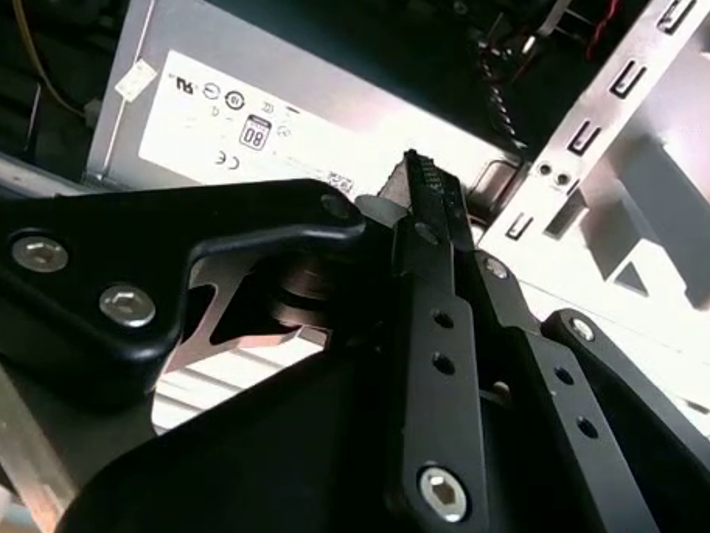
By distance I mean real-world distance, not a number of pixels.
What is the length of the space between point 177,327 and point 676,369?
486 mm

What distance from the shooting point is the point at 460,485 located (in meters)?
0.07

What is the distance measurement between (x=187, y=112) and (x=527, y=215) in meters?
0.12

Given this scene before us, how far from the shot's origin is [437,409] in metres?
0.08

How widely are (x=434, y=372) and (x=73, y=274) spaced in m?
0.05

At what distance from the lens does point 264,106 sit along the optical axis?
0.678ft

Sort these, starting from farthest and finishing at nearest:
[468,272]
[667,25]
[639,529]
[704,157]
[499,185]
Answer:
[704,157]
[499,185]
[667,25]
[468,272]
[639,529]

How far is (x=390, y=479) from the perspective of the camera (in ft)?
0.21

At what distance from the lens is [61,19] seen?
341mm

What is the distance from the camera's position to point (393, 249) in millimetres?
116

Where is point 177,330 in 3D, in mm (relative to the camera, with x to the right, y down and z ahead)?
(-22, 8, 79)

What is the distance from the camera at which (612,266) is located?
1.230ft

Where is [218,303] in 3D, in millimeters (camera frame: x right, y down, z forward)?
(-22, 6, 101)

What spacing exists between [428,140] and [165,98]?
3.56 inches

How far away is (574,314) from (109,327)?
0.09 meters

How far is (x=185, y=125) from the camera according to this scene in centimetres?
21.3

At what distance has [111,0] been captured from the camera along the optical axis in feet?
1.10

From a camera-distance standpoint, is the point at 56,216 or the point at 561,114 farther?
the point at 561,114

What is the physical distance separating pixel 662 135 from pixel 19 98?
0.34m

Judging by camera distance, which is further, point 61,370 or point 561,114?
point 561,114

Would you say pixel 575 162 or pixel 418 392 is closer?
pixel 418 392

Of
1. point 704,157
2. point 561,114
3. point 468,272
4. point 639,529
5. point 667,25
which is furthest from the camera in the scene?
point 704,157

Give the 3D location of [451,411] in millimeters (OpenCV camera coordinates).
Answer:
(12, 18, 78)
